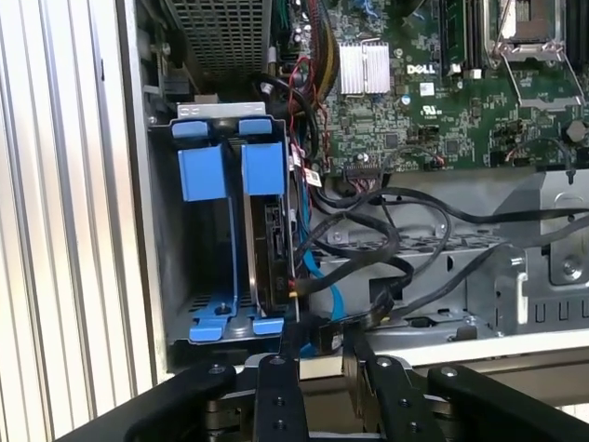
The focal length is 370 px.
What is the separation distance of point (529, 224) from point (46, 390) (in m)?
0.43

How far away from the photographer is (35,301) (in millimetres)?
321

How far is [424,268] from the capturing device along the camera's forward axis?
0.867 feet

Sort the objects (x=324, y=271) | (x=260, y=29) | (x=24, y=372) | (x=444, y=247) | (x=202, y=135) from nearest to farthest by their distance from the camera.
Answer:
(x=202, y=135) → (x=260, y=29) → (x=324, y=271) → (x=444, y=247) → (x=24, y=372)

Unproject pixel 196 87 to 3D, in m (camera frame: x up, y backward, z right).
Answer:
(0.092, -0.254, -0.067)

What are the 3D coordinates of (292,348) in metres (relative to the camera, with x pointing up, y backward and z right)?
(-0.044, -0.127, -0.001)

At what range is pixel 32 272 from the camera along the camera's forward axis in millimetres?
321

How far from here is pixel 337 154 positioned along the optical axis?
0.34 metres

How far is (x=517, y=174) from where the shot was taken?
370 millimetres

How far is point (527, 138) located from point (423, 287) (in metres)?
0.20

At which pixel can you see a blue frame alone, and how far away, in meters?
(207, 173), 0.189 meters

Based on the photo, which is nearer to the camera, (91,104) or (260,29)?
(260,29)

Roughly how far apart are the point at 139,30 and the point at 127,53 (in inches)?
0.58

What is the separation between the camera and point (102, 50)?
1.066 ft

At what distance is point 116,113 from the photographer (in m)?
0.33

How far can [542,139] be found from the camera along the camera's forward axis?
35.7 cm

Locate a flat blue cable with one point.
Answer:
(312,269)

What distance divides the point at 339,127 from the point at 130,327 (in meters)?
0.26

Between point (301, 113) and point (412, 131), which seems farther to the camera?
point (412, 131)
